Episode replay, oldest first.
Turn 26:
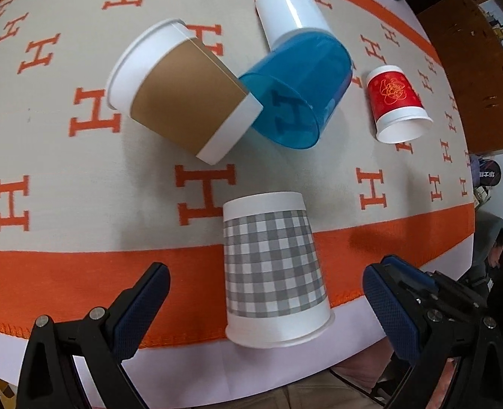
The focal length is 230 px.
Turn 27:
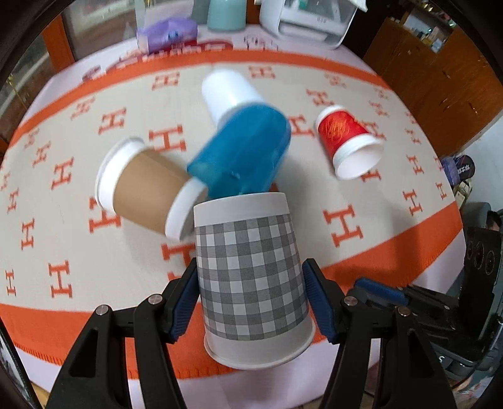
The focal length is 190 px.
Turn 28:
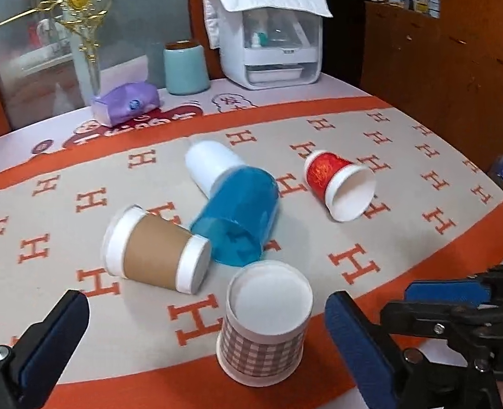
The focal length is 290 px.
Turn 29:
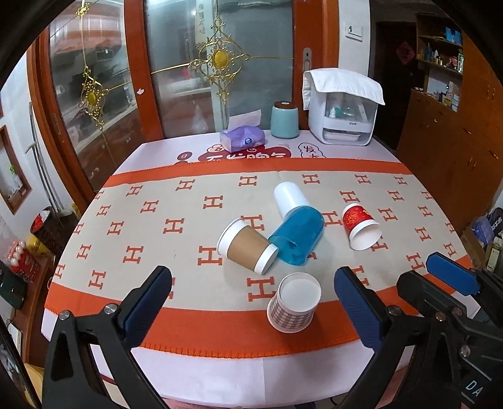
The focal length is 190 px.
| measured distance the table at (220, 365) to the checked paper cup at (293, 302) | 14.8 centimeters. |
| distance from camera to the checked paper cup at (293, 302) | 20.5 centimeters. |
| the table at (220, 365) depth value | 21.3 centimeters. |
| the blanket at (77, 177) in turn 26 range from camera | 13.4 centimeters. |
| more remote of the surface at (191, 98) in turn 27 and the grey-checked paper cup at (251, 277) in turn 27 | The surface at (191, 98) in turn 27. |
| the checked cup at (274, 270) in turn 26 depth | 11.9 centimeters. |
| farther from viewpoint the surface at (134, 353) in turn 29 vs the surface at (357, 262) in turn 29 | The surface at (357, 262) in turn 29. |
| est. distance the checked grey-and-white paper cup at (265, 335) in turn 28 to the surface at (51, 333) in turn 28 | 11.4 centimeters. |
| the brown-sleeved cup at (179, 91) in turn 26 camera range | 11.0 centimeters. |
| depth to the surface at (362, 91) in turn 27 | 33.7 centimeters. |
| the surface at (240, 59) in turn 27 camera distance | 30.0 centimeters. |
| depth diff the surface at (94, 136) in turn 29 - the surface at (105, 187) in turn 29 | 52.5 centimeters. |
